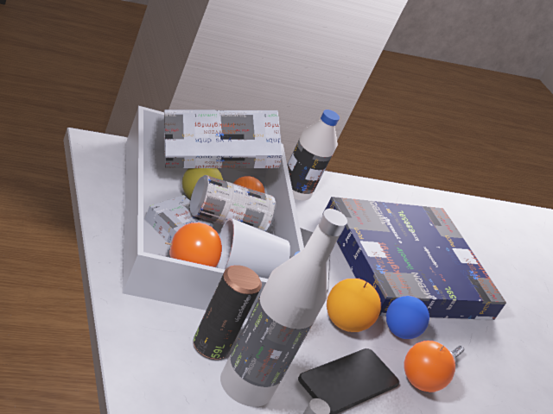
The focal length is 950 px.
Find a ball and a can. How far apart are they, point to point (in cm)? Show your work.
Ball: pixel (407, 317), depth ≈ 144.9 cm
Can: pixel (232, 203), depth ≈ 145.7 cm
Gap in the image plane ≈ 31.8 cm
Depth gap = 145.7 − 144.9 = 0.8 cm
Distance = √(gap in the image plane² + depth gap²) = √(31.8² + 0.8²) = 31.8 cm
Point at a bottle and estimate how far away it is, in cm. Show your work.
Pixel: (282, 318)
Opposite edges: (261, 292), (314, 320)
Size in pixels = √((314 − 261)² + (320 − 292)²) = 60 px
Physical size ≈ 7.5 cm
Depth = focal length × physical size / size in pixels = 950 × 7.5 / 60 = 118.8 cm
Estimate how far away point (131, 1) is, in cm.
419.9
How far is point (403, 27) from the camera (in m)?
4.789
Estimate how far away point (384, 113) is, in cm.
427.8
